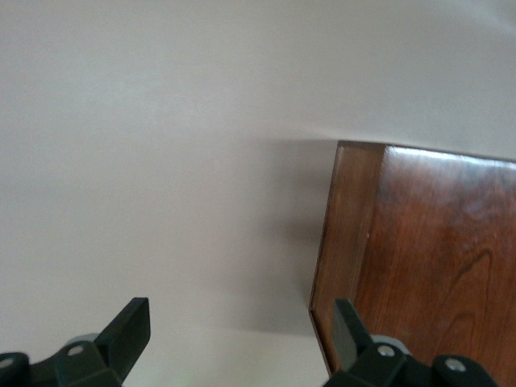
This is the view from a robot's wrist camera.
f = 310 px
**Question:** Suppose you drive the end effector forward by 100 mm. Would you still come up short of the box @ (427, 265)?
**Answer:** yes

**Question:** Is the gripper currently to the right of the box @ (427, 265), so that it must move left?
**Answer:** no

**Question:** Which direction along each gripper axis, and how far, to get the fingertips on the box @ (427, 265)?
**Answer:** right 224 mm, down 46 mm, forward 230 mm

